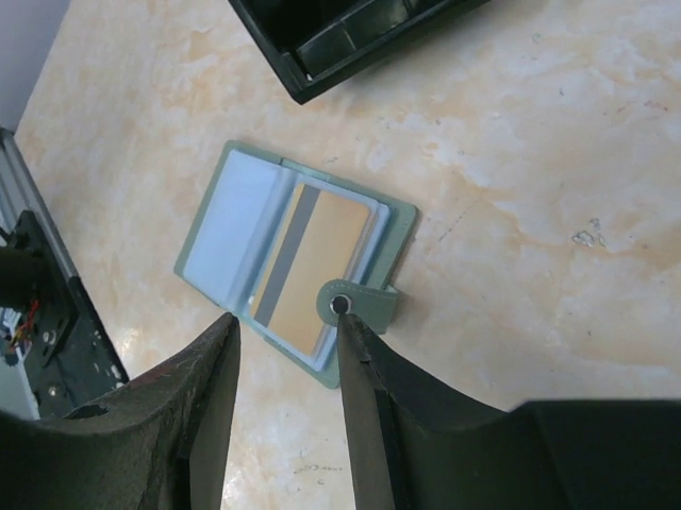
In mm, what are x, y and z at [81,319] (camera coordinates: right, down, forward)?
(-239, 59, 404)

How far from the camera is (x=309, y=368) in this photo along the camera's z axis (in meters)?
0.249

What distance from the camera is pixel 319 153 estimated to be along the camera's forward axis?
0.908 ft

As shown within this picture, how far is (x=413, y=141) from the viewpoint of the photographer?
0.793ft

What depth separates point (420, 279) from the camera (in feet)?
0.744

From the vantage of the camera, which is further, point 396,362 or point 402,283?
point 402,283

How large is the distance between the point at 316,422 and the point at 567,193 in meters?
0.165

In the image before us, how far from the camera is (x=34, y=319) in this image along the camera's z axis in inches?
17.24

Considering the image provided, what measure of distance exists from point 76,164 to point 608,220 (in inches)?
19.06

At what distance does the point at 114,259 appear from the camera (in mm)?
391

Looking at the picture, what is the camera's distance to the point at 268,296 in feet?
0.877

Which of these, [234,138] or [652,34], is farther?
[234,138]

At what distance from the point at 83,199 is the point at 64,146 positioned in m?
0.097

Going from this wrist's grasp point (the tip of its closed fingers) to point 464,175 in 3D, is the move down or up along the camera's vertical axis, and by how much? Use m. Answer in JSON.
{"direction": "up", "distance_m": 0.059}

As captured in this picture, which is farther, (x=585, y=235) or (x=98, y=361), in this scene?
(x=98, y=361)

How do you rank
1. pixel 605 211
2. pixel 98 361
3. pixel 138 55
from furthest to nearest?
1. pixel 138 55
2. pixel 98 361
3. pixel 605 211

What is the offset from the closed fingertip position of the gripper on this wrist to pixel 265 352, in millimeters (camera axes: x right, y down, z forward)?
(-29, 37, 127)

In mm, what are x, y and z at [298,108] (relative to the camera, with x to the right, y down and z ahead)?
(-27, -93, 293)

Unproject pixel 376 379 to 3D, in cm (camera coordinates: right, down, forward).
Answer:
(0.7, 2.4, 9.1)

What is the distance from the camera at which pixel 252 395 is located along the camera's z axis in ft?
0.901

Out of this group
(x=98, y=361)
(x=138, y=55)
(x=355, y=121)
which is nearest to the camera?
(x=355, y=121)

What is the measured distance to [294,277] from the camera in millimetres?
259

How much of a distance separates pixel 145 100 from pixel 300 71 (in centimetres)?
23.0

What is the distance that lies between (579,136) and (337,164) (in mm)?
122

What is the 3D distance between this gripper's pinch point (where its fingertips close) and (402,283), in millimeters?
96

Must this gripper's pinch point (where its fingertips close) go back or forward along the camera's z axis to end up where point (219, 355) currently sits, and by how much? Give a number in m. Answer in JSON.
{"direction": "back", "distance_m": 0.043}

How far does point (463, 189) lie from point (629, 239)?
7.0 cm
